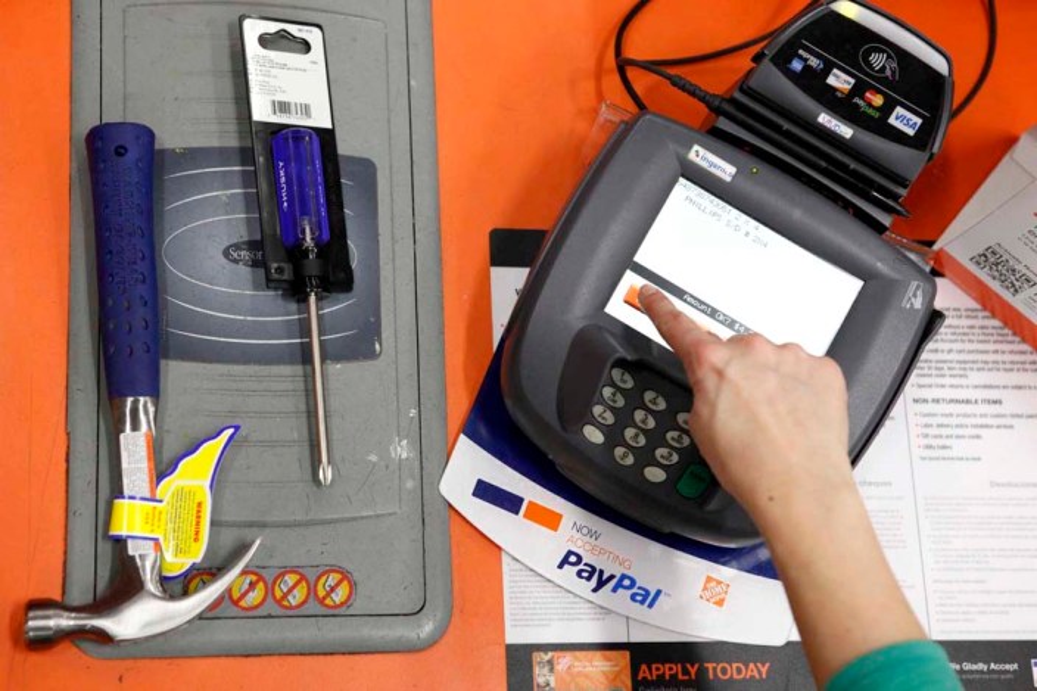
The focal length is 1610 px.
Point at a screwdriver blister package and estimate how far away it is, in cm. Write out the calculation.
Location: (293, 153)
Opposite edges: (279, 21), (311, 283)
Apparent size = √((311 − 279)² + (283 − 21)²) = 264 px
Actual size ≈ 16.9 cm
Depth = focal length × actual size ÷ apparent size = 1610 × 16.9 ÷ 264 = 103.1 cm
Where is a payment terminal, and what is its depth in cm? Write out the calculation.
Location: (721, 285)
Opposite edges: (514, 417), (862, 223)
Apparent size = √((862 − 514)² + (417 − 223)²) = 398 px
Actual size ≈ 24.3 cm
Depth = focal length × actual size ÷ apparent size = 1610 × 24.3 ÷ 398 = 98.3 cm
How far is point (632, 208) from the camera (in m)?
0.986
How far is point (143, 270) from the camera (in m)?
0.977
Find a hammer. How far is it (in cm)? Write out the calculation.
Location: (127, 397)
Opposite edges: (127, 123), (127, 640)
Apparent size = 640 − 123 = 517 px
Actual size ≈ 31.0 cm
Depth = focal length × actual size ÷ apparent size = 1610 × 31.0 ÷ 517 = 96.5 cm
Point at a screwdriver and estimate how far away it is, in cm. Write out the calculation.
Location: (307, 248)
Opposite edges: (295, 127), (327, 483)
Apparent size = √((327 − 295)² + (483 − 127)²) = 357 px
Actual size ≈ 22.5 cm
Depth = focal length × actual size ÷ apparent size = 1610 × 22.5 ÷ 357 = 101.5 cm
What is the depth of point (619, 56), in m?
1.112
